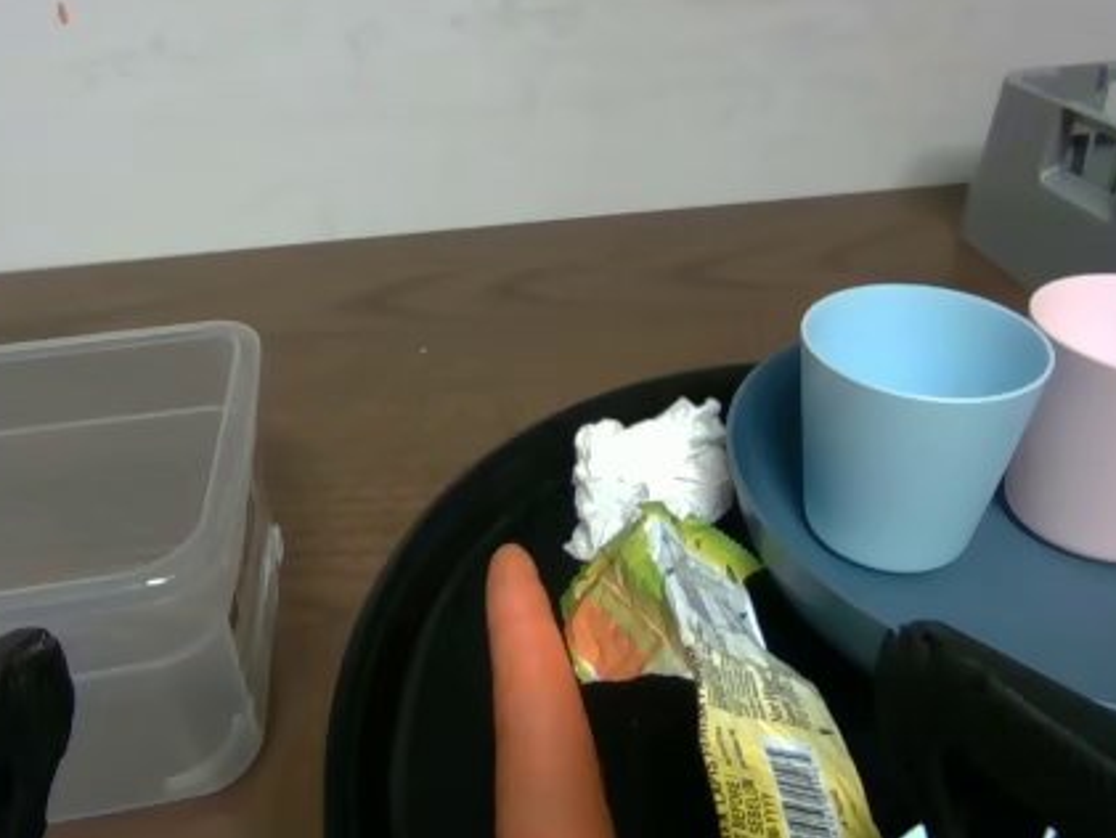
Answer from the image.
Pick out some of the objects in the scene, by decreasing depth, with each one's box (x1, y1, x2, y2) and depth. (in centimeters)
crumpled white tissue: [565, 398, 732, 562]; 33.8 cm
light blue cup: [801, 284, 1055, 573]; 25.6 cm

